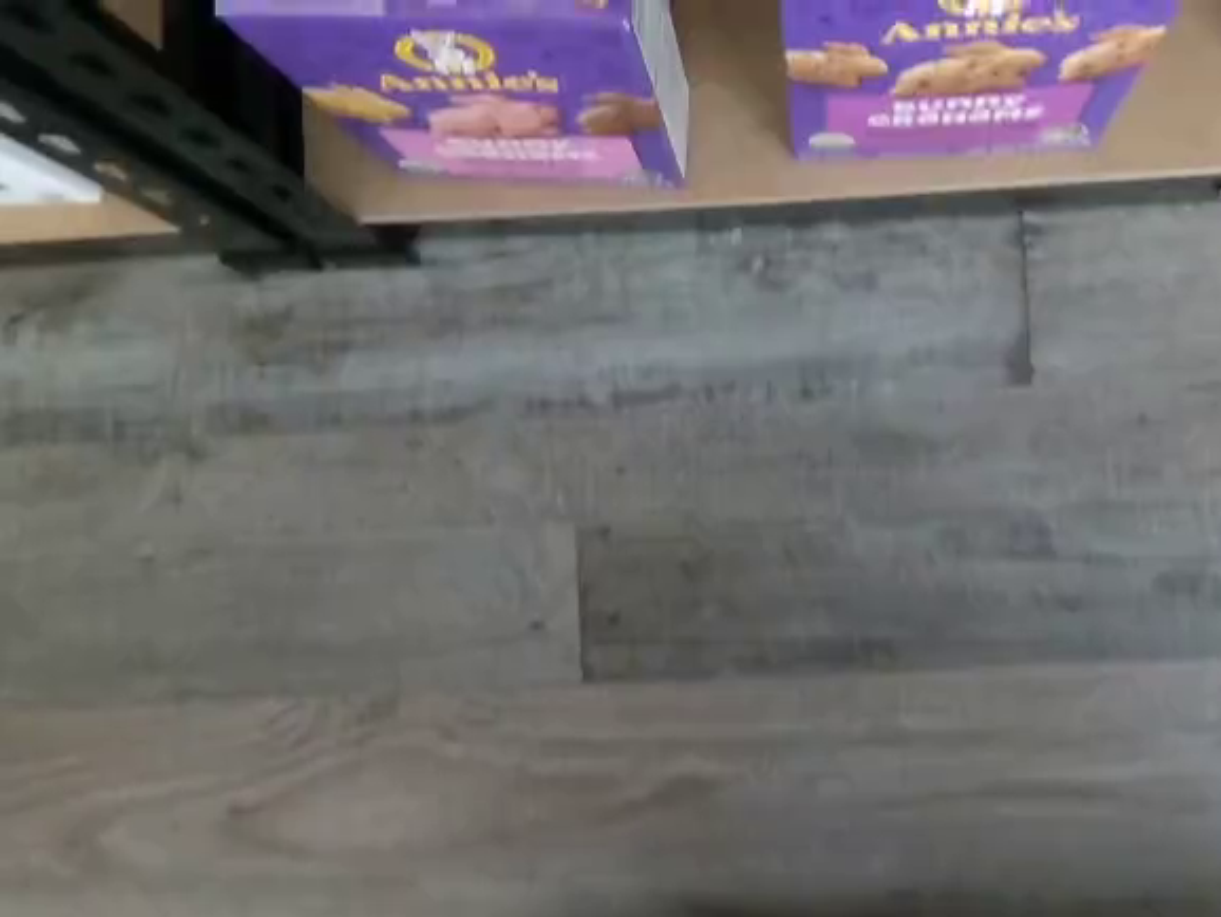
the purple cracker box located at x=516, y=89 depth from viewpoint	472 millimetres
